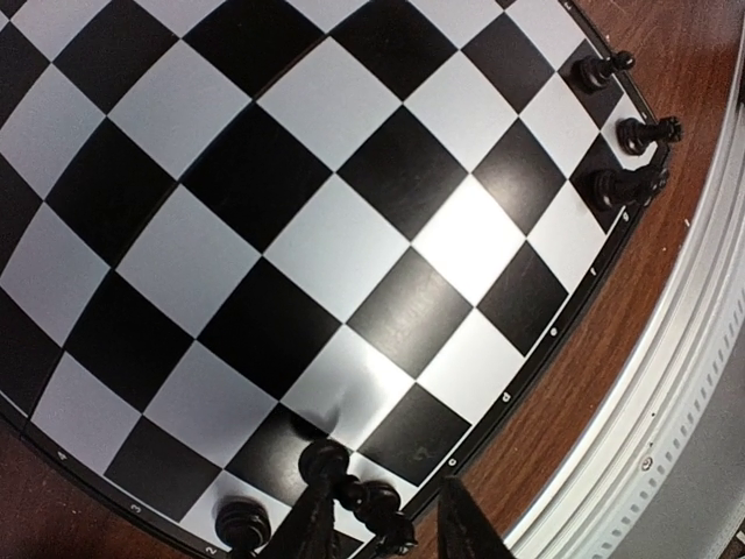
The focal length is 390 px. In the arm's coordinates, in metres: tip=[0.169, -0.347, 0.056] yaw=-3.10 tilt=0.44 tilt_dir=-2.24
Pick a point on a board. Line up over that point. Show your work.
Board: at (296, 221)
Going straight down, the gripper lands at: (358, 442)
Error right in the picture ≈ -0.018 m
Error up in the picture ≈ 0.071 m
Picture right, in the arm's axes = (cos(yaw), sin(yaw)) = (cos(-3.10), sin(-3.10)) = (-0.999, -0.042)
Picture up, in the arm's axes = (-sin(yaw), cos(yaw)) = (0.042, -0.999)
Move = error right × picture right + error up × picture up = -0.018 × (-0.999, -0.042) + 0.071 × (0.042, -0.999) = (0.021, -0.070) m
New position = tip + move = (0.169, -0.347) + (0.021, -0.070) = (0.190, -0.417) m
Distance to move = √(0.021² + (-0.070)²) = 0.073 m
Lined up before the move (within 0.02 m)? 0.073 ≥ 0.02, so no
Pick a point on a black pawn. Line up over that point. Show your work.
Black pawn: at (596, 70)
Going straight down, the gripper lands at: (358, 442)
Error right in the picture ≈ 0.094 m
Error up in the picture ≈ 0.139 m
Picture right, in the arm's axes = (cos(yaw), sin(yaw)) = (cos(-3.10), sin(-3.10)) = (-0.999, -0.042)
Picture up, in the arm's axes = (-sin(yaw), cos(yaw)) = (0.042, -0.999)
Move = error right × picture right + error up × picture up = 0.094 × (-0.999, -0.042) + 0.139 × (0.042, -0.999) = (-0.088, -0.143) m
New position = tip + move = (0.169, -0.347) + (-0.088, -0.143) = (0.081, -0.490) m
Distance to move = √((-0.088)² + (-0.143)²) = 0.168 m
Lined up before the move (within 0.02 m)? 0.168 ≥ 0.02, so no
